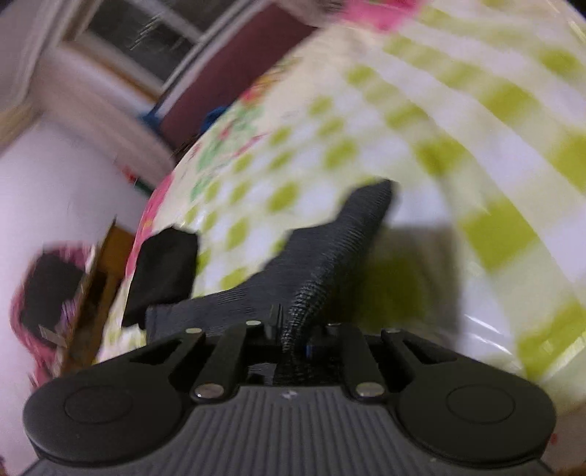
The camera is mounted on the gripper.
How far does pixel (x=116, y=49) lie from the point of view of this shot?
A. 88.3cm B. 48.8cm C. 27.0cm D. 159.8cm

D.

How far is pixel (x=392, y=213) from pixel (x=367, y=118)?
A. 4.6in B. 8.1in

B.

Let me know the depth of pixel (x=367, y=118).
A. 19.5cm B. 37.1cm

B.

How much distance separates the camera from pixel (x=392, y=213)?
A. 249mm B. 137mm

A.

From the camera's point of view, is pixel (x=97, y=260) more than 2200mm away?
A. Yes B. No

B.

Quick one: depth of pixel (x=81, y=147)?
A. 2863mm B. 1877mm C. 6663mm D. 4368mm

B.

